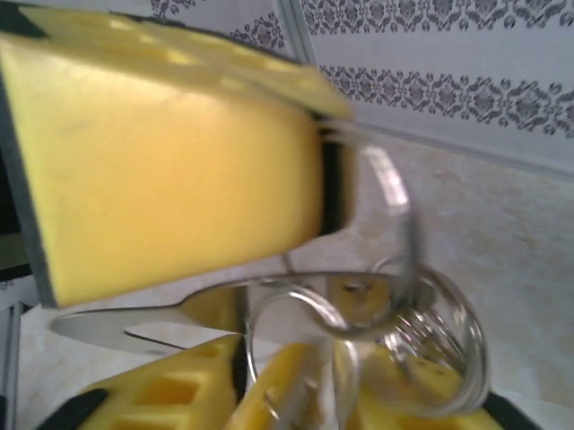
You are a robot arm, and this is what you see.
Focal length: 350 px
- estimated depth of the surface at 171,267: 4.2 centimetres
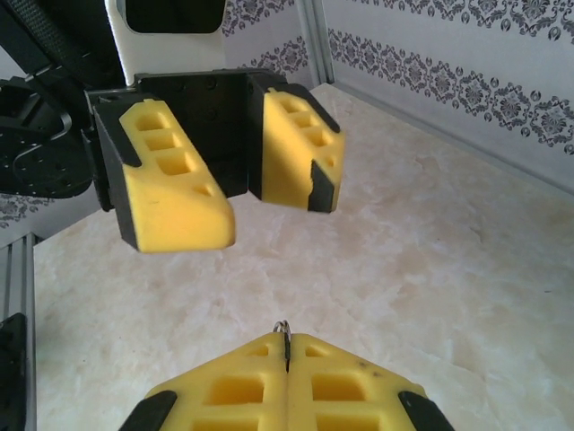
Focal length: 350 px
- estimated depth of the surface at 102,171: 15.9 centimetres
